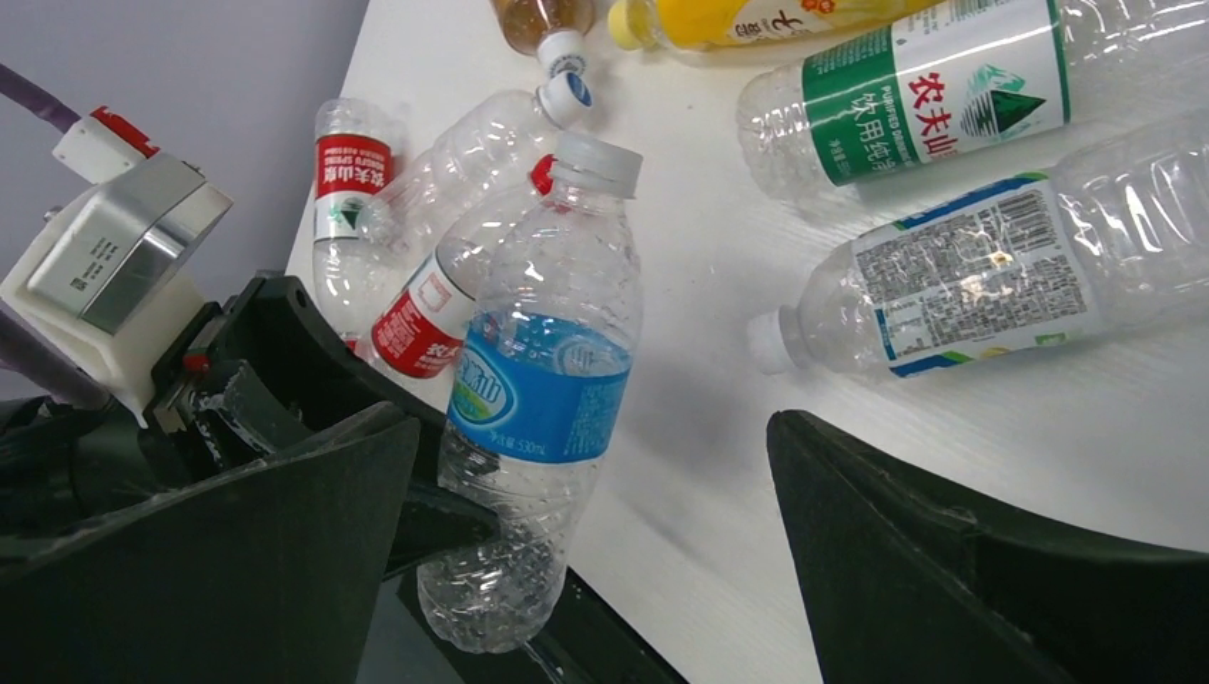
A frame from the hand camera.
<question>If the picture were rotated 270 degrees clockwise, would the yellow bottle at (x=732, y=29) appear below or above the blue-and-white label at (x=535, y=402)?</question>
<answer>above</answer>
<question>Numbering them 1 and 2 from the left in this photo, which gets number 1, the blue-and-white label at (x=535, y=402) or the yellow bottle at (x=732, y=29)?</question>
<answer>the blue-and-white label</answer>
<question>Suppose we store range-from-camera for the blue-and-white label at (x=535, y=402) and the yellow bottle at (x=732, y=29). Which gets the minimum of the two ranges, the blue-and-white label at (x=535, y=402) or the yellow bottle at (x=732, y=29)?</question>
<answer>the blue-and-white label</answer>
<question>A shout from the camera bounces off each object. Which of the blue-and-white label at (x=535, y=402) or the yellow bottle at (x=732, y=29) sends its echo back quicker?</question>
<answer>the blue-and-white label</answer>
